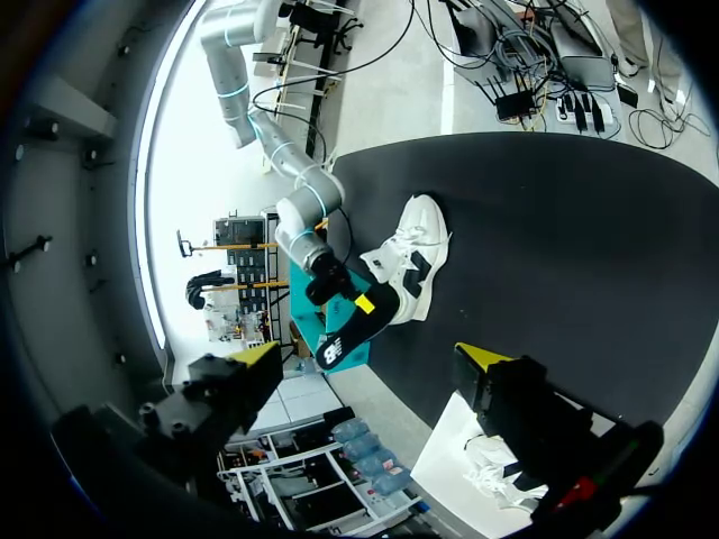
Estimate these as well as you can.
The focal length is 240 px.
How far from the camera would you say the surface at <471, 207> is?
It's roughly 40.5cm from the lens.
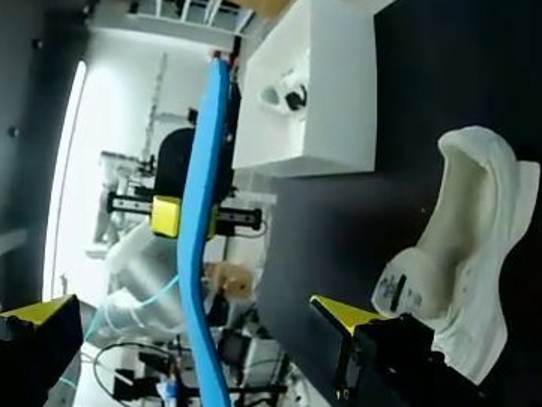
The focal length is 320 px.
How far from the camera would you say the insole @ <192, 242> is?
It's roughly 14.2cm from the lens.
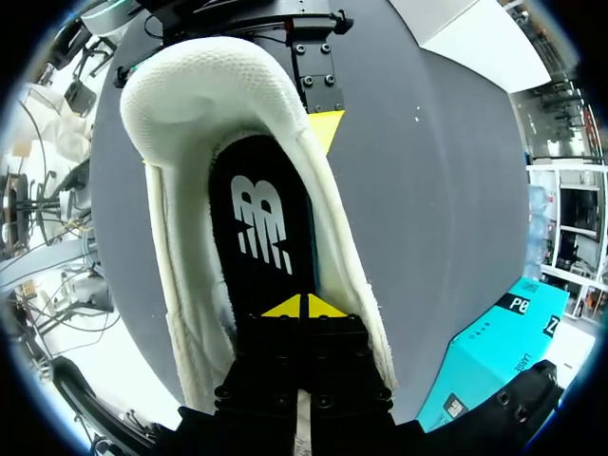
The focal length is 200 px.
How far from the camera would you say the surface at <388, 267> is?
It's roughly 16.7cm from the lens.
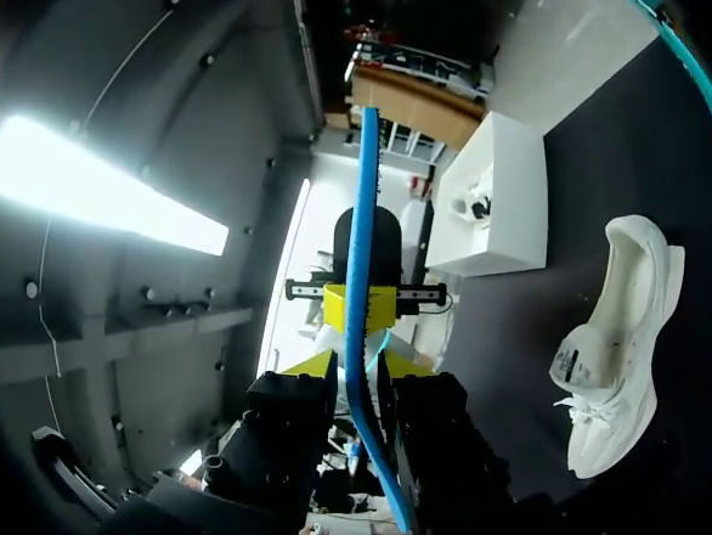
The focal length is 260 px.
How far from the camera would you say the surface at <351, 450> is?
It's roughly 164.8cm from the lens.
